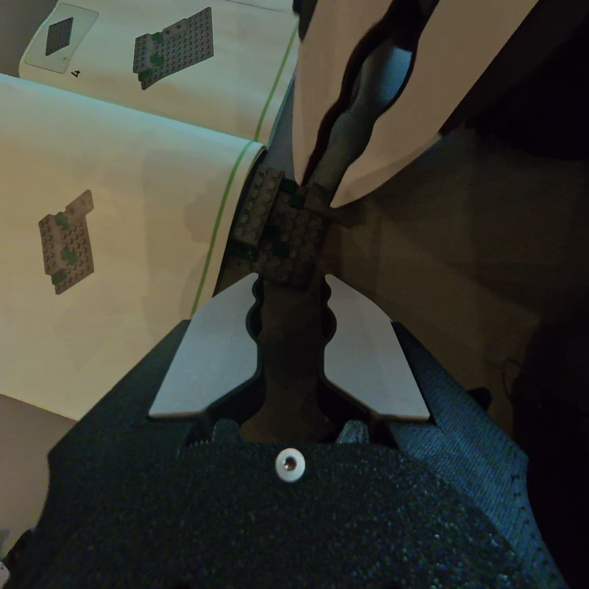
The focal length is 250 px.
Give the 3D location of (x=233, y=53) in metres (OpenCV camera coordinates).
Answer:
(-0.042, -0.164, 0.169)

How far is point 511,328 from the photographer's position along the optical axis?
14.5cm

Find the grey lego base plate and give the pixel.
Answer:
(296, 242)

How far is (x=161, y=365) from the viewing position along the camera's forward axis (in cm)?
7.4

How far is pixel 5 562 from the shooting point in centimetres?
12.9

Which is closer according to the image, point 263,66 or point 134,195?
point 134,195

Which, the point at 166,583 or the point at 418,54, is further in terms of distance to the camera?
the point at 418,54

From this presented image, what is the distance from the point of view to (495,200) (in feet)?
0.509

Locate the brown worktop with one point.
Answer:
(430, 271)

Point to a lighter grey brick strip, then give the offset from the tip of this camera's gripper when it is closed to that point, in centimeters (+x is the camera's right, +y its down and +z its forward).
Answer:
(259, 207), offset (-1.9, -4.2, 0.1)

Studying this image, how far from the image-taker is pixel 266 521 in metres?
0.042

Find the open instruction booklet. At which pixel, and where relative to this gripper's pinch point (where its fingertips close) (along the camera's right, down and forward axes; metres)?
(111, 191), offset (-0.105, -0.051, -0.001)

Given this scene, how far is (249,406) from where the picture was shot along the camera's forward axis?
0.236 feet

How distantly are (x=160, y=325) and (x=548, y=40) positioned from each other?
0.196m

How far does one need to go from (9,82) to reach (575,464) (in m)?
0.390

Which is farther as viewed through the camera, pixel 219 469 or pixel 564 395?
pixel 564 395

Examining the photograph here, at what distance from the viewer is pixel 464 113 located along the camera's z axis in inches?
3.56

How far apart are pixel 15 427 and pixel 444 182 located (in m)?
0.295

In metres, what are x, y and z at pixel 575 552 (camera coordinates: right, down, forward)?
(0.143, 0.132, 0.126)

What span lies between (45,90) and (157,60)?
0.070m

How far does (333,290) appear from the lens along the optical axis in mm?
112
